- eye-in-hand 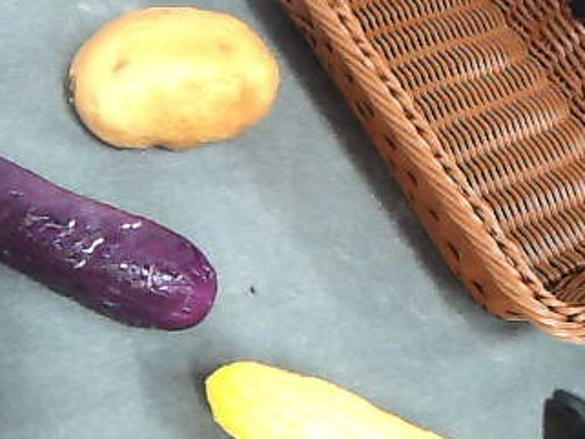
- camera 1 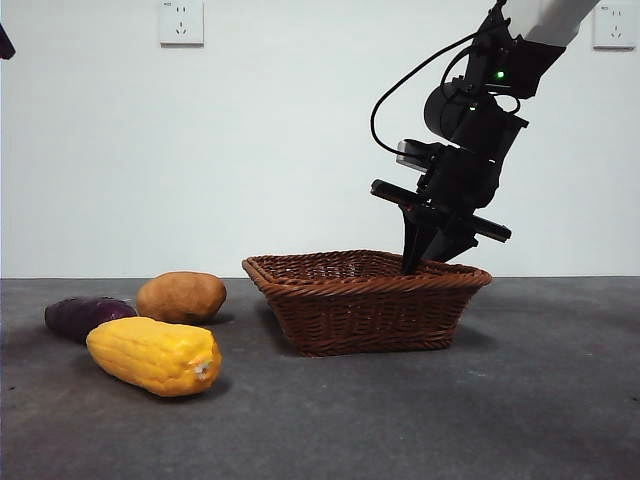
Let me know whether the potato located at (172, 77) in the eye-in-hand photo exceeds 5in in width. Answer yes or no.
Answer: no
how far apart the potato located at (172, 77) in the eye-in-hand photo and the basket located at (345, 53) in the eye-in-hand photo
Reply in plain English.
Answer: The estimated distance from the basket located at (345, 53) in the eye-in-hand photo to the potato located at (172, 77) in the eye-in-hand photo is 3in.
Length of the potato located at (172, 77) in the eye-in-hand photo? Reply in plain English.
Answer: End to end, the potato located at (172, 77) in the eye-in-hand photo spans about 4in.
